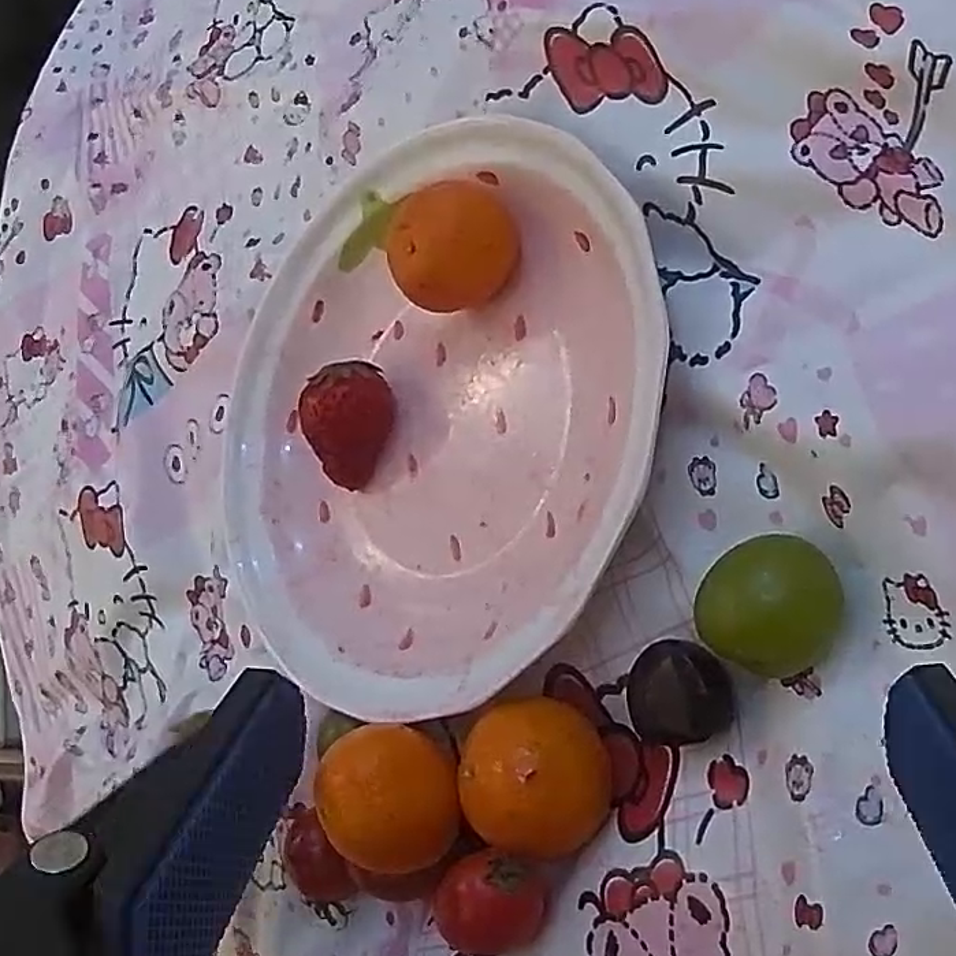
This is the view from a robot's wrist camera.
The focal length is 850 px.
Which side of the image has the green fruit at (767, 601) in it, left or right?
Right

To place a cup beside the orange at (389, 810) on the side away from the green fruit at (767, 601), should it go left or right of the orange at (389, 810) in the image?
Left

